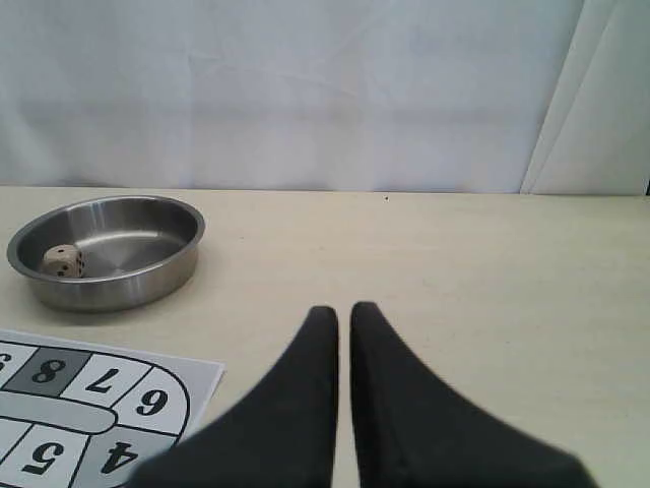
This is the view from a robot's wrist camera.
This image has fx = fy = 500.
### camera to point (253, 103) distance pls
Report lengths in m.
0.657 m, roughly.

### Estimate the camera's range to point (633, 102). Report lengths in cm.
65.9 cm.

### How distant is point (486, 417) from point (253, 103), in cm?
Just about 62.7 cm.

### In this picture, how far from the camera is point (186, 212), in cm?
It's 54.3 cm away.

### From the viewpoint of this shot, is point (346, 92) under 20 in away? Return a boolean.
False

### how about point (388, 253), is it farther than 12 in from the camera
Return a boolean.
True

